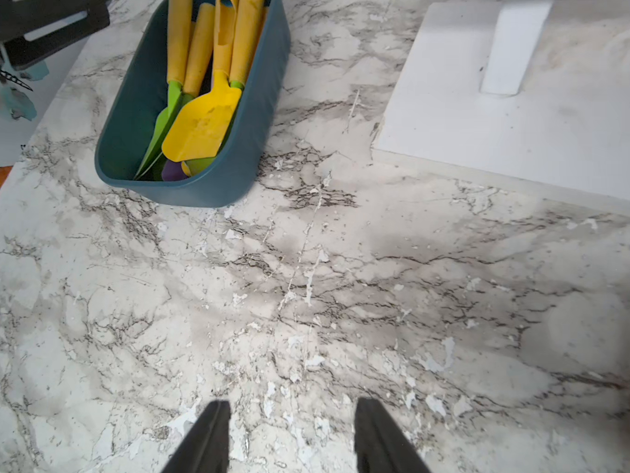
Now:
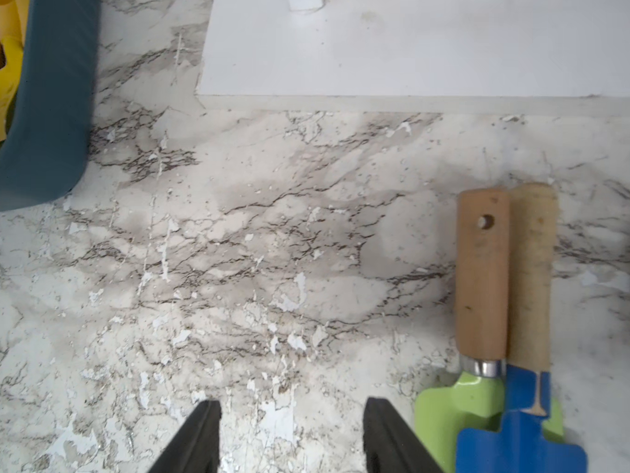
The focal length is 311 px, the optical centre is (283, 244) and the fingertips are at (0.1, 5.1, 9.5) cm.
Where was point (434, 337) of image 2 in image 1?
[603, 452]
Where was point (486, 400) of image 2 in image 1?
out of view
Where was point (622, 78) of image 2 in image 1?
out of view
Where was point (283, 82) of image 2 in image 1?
[463, 154]
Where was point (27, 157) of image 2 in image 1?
[224, 171]
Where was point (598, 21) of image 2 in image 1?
out of view
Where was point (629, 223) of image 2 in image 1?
out of view
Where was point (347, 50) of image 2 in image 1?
[540, 138]
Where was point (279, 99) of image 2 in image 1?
[456, 168]
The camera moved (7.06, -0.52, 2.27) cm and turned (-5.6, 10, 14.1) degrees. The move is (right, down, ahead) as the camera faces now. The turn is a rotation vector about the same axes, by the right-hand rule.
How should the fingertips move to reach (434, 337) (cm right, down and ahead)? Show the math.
Match in image 1: (603, 452)
Lens distortion: small
Corrected for the turn = (603, 452) rotated by (5.6, -10, -14.1) degrees = (526, 324)
Shift in x = 526 − 434 = 92 px
Pixels from centre = 526 − 283 = 243 px
Depth = (focal length × move right − pixels from centre × move ahead) / shift = (311 × 7.06 − 243 × 2.27) / 92 = (2195.66 − 551.61) / 92 = 1644.05 / 92 = 17.9 cm
Right of the camera ≈ 8.7 cm
Down from the camera ≈ 5.0 cm
Offset = (right, down, depth) − fingertips = (8.7, 5.0, 17.9) − (0.1, 5.1, 9.5) = (8.6, -0.1, 8.4) cm
Between the fingers? no
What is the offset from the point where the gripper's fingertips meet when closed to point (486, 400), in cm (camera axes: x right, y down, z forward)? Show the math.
Match in image 1: out of view, so can't triangulate
Estimated depth ≈ 16.0 cm
Right of the camera ≈ 10.5 cm
Down from the camera ≈ 7.5 cm
Offset = (right, down, depth) − fingertips = (10.5, 7.5, 16.0) − (0.1, 5.1, 9.5) = (10.4, 2.4, 6.5) cm
Between the fingers? no
